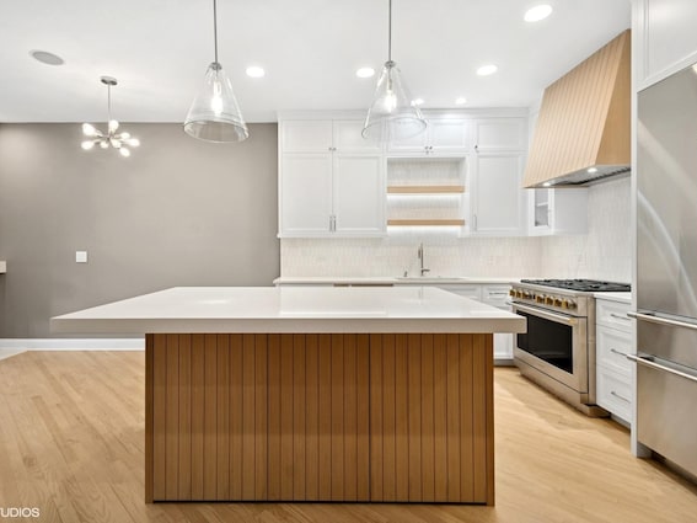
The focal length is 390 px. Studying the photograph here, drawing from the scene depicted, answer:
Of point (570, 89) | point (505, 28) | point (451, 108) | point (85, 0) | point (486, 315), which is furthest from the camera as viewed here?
point (451, 108)

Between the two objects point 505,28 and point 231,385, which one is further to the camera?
point 505,28

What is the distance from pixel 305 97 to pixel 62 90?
244cm

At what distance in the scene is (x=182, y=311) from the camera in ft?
5.26

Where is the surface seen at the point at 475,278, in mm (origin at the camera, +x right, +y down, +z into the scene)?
(1440, 196, 4575)

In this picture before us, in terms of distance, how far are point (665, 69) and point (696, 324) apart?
1337 millimetres

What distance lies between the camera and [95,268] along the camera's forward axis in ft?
16.0

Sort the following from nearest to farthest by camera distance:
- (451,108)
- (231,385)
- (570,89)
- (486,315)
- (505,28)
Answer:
(486,315), (231,385), (505,28), (570,89), (451,108)

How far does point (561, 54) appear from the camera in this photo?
11.0 feet

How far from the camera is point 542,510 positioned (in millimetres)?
1885

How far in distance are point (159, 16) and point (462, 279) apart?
3499mm

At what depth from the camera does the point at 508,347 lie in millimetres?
4237

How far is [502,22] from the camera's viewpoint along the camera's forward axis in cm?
287

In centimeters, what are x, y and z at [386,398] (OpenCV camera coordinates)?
(18, 64, 186)

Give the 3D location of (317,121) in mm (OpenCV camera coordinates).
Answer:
(-353, -1580, 4430)

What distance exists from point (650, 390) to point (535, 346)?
54.6 inches

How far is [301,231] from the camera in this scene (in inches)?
174

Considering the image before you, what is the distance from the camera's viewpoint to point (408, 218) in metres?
4.74

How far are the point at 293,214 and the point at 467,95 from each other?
222 centimetres

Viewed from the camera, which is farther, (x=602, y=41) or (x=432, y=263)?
(x=432, y=263)

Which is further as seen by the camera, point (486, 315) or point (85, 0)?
point (85, 0)

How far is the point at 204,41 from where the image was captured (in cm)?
301

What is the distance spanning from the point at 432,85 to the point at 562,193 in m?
1.64
